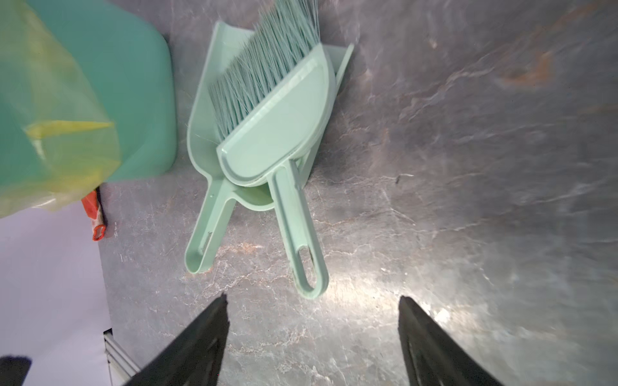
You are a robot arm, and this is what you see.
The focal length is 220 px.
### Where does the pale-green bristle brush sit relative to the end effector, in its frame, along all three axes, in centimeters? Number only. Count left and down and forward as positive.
2.0, -10.7, 13.7

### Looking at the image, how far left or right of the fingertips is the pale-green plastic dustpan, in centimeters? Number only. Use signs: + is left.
7.2

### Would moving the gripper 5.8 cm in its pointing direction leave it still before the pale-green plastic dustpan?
yep

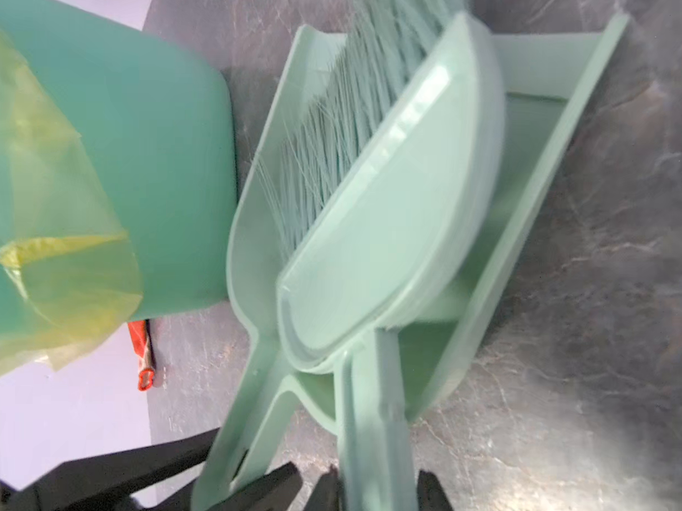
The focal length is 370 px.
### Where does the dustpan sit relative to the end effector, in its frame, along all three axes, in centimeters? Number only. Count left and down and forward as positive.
-4.9, -9.1, 5.4

